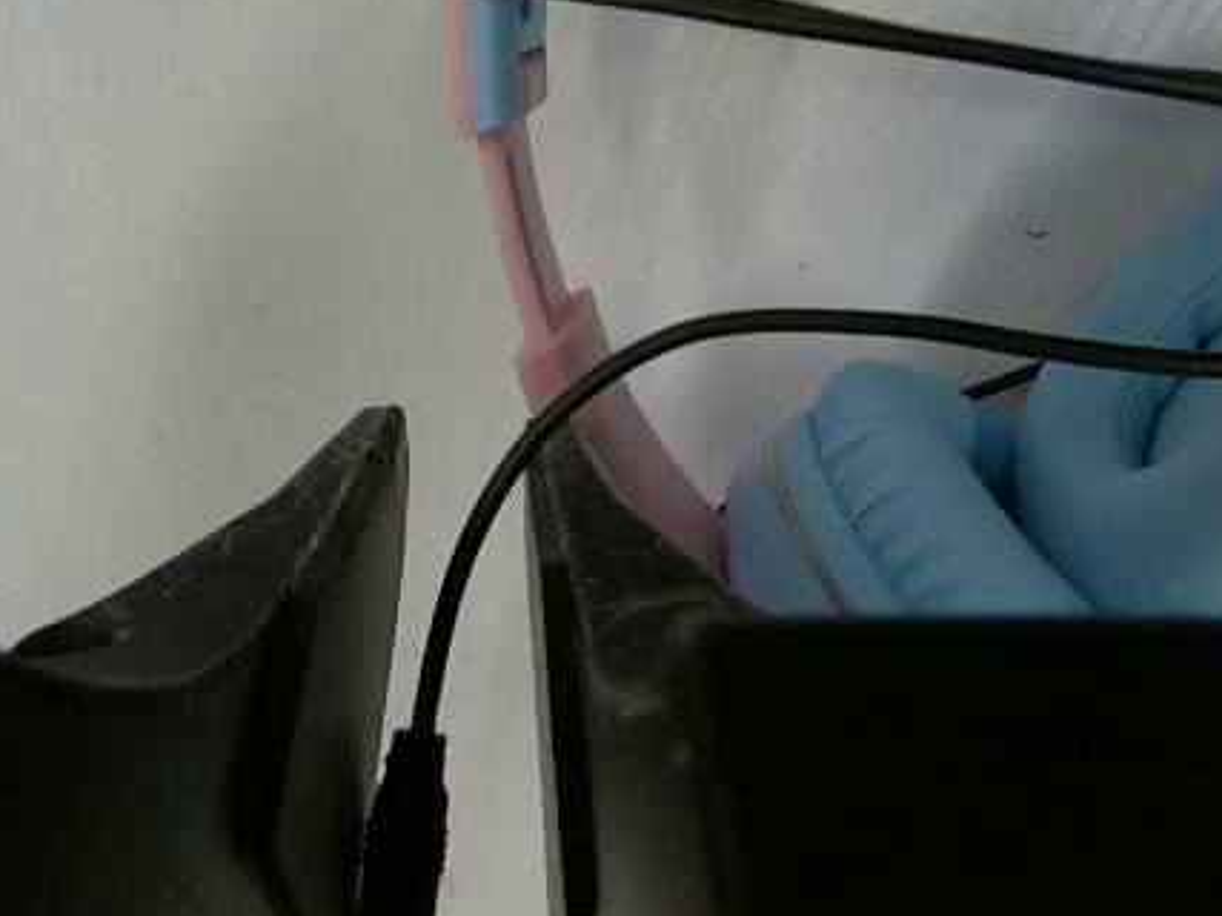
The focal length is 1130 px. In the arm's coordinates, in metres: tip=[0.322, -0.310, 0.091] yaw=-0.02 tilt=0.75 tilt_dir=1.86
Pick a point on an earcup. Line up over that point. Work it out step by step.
Earcup: pixel (1211, 450)
Going straight down, the gripper lands at: (580, 338)
Offset right in the picture ≈ 0.096 m
Offset up in the picture ≈ -0.001 m
Picture right, in the arm's axes = (cos(yaw), sin(yaw)) = (cos(-0.02), sin(-0.02)) = (1.000, -0.020)
Picture up, in the arm's axes = (-sin(yaw), cos(yaw)) = (0.020, 1.000)
Move = offset right × picture right + offset up × picture up = 0.096 × (1.000, -0.020) + (-0.001) × (0.020, 1.000) = (0.096, -0.003) m
Target = tip + move = (0.322, -0.310) + (0.096, -0.003) = (0.418, -0.313) m
Length of the move = √(0.096² + (-0.003)²) = 0.096 m
Already lined up (within 0.02 m)? 0.096 ≥ 0.02, so no
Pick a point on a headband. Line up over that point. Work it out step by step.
Headband: pixel (519, 190)
Going straight down, the gripper lands at: (580, 338)
Offset right in the picture ≈ 0.005 m, ignoring height (the point only appears left of the landing spot because of the viewpoint)
Offset up in the picture ≈ 0.032 m
Picture right, in the arm's axes = (cos(yaw), sin(yaw)) = (cos(-0.02), sin(-0.02)) = (1.000, -0.020)
Picture up, in the arm's axes = (-sin(yaw), cos(yaw)) = (0.020, 1.000)
Move = offset right × picture right + offset up × picture up = 0.005 × (1.000, -0.020) + 0.032 × (0.020, 1.000) = (0.006, 0.032) m
Target = tip + move = (0.322, -0.310) + (0.006, 0.032) = (0.328, -0.278) m
Length of the move = √(0.006² + 0.032²) = 0.033 m
Already lined up (within 0.02 m)? 0.033 ≥ 0.02, so no
